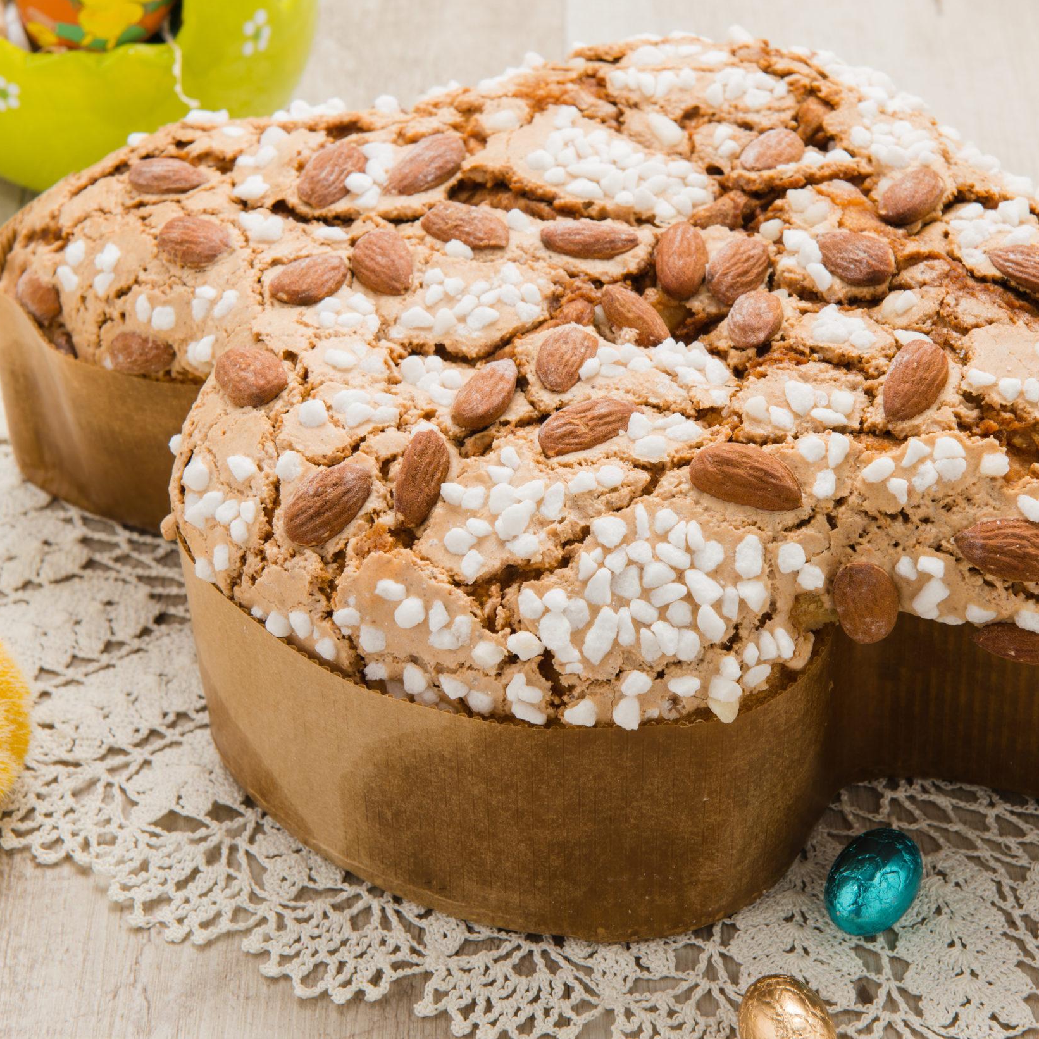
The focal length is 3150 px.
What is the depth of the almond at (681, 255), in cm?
71.3
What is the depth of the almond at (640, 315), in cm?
68.6
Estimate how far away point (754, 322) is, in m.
0.671
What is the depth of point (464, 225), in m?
0.720
